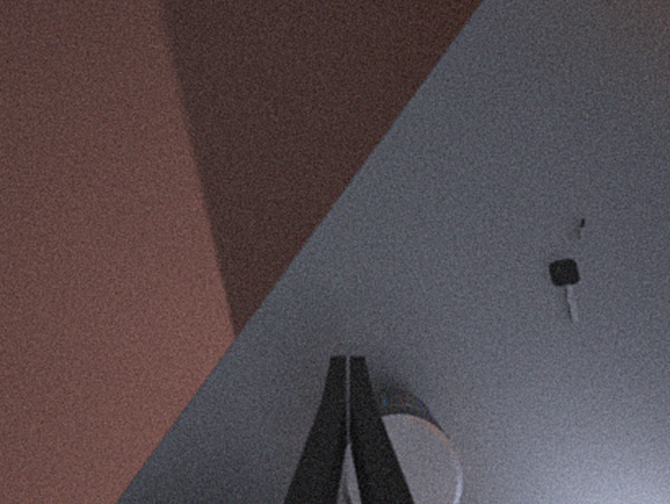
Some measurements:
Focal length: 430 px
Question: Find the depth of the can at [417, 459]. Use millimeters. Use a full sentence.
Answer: The camera's distance to the can at [417, 459] comes out to 255 millimetres.

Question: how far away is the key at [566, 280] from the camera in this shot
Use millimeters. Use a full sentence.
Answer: From the viewpoint of this photo, the key at [566, 280] is 367 millimetres away.

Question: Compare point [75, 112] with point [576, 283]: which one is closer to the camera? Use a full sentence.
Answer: Between point [75, 112] and point [576, 283], the one that comes first in depth is point [576, 283].

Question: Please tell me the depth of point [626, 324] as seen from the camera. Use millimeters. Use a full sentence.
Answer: The image puts point [626, 324] at a depth of 361 millimetres.

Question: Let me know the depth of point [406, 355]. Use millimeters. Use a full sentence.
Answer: Point [406, 355] lies at roughly 371 millimetres from the camera.

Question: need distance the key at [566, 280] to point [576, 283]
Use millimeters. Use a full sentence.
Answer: Measured in 3D, the distance from the key at [566, 280] to point [576, 283] is 11 millimetres.

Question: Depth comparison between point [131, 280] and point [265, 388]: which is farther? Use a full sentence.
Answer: Of point [131, 280] and point [265, 388], the more remote from the camera is point [131, 280].

